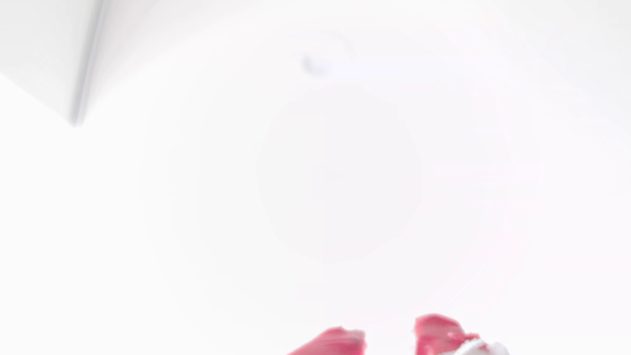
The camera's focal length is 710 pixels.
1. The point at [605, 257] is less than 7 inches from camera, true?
No
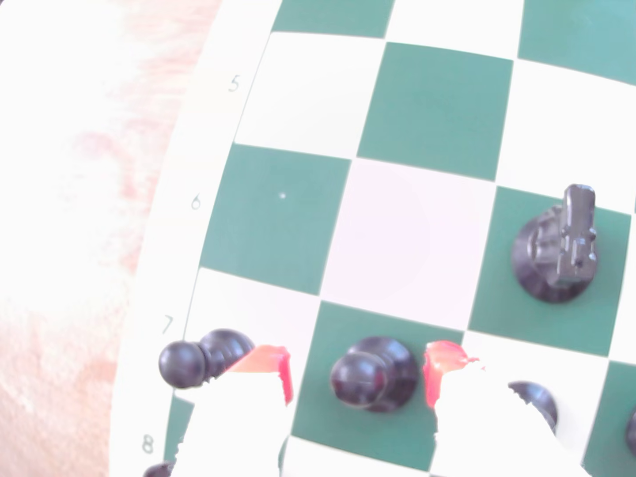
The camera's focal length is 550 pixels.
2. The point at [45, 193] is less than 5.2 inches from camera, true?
No
